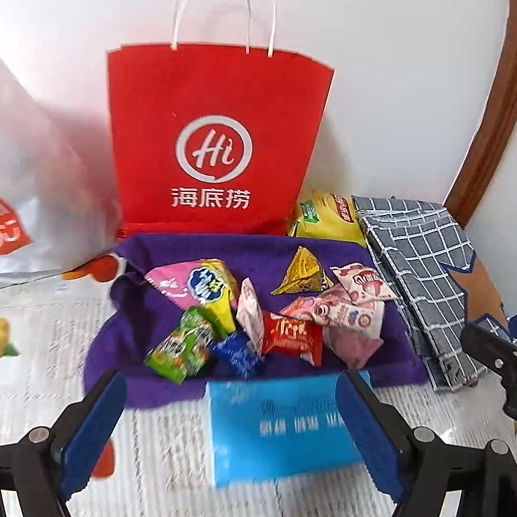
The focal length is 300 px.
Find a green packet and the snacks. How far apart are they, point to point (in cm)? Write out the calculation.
Green packet: at (180, 347), depth ≈ 26.4 cm
Snacks: at (256, 317), depth ≈ 29.2 cm
Difference across the image ≈ 7.4 cm
Depth difference = 29.2 - 26.4 = 2.8 cm
Total distance = √(difference across the image² + depth difference²) = √(7.4² + 2.8²) = 7.9 cm
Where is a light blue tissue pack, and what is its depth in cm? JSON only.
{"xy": [280, 427], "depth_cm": 21.4}
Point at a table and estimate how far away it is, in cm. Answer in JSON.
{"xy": [8, 393], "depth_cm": 24.5}
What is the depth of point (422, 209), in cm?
45.8
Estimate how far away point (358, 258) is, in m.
0.402
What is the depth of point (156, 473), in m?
0.229
